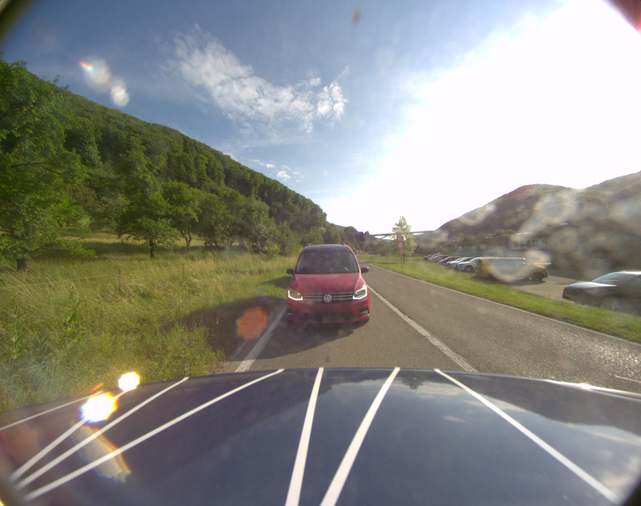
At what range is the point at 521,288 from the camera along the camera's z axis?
1614 cm

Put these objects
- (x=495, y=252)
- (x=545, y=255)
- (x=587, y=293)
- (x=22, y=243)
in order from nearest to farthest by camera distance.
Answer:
(x=587, y=293), (x=22, y=243), (x=545, y=255), (x=495, y=252)

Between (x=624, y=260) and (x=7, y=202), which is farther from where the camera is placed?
(x=624, y=260)

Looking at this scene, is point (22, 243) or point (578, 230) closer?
point (22, 243)

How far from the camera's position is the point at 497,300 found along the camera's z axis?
732 centimetres

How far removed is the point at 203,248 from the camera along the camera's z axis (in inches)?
1052

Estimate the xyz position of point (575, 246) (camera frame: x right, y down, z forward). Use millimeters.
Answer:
(28436, -1040, 25206)

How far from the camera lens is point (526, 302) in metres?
8.30

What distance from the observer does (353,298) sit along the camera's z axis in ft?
13.8

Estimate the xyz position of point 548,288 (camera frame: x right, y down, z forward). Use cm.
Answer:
(1581, 228, 1572)

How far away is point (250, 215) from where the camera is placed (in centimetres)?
2806

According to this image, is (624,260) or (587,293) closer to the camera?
(587,293)

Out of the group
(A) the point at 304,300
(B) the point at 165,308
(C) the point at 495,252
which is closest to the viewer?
(A) the point at 304,300

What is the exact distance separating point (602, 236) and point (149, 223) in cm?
4325

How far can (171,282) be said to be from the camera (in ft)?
33.8

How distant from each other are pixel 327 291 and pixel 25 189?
1242cm

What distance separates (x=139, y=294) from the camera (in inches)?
302

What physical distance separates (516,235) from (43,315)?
204 ft

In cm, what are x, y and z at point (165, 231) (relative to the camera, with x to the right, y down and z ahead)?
(-1238, -190, 1782)

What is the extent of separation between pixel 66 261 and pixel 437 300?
21337 mm

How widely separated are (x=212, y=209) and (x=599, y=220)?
1607 inches

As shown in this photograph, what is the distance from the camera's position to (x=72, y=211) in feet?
39.2

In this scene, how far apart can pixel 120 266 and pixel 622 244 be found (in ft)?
130
